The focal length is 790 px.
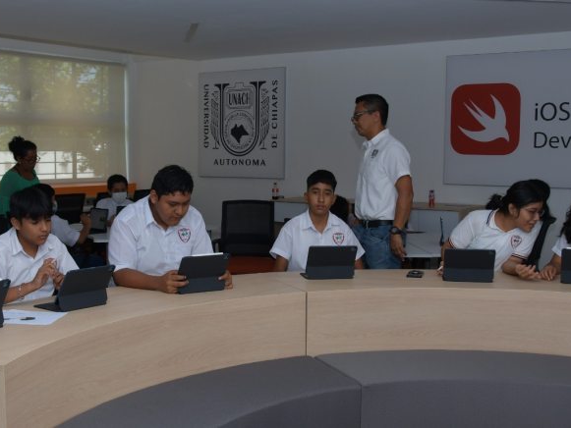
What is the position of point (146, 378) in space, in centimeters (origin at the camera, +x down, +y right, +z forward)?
(61, -51, 289)

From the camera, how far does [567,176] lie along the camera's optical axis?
730 centimetres

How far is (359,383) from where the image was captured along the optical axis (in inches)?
122

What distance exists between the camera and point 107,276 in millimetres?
2993

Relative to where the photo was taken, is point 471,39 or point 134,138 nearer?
point 471,39

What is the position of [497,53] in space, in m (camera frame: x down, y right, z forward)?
(-1.52, 2.01, 7.57)

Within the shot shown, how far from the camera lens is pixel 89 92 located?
10.1m

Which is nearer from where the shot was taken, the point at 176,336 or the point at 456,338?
the point at 176,336

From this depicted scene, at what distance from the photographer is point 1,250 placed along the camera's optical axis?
3.37 meters

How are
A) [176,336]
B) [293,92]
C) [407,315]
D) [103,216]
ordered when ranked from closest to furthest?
[176,336], [407,315], [103,216], [293,92]

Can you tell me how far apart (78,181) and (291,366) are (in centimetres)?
731

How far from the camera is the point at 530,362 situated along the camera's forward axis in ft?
11.2

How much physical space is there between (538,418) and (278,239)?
65.0 inches

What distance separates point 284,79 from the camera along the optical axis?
8999 millimetres

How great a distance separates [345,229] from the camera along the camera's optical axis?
431 centimetres

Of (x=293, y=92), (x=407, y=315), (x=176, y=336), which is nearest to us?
(x=176, y=336)

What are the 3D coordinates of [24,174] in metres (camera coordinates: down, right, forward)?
(-0.34, -2.22, 6.63)

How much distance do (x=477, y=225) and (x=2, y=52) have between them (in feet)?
21.5

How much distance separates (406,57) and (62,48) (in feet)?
13.8

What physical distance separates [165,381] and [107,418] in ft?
1.39

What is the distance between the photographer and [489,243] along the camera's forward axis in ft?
13.8

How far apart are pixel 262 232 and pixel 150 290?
3240 mm

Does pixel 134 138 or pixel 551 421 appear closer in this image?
pixel 551 421
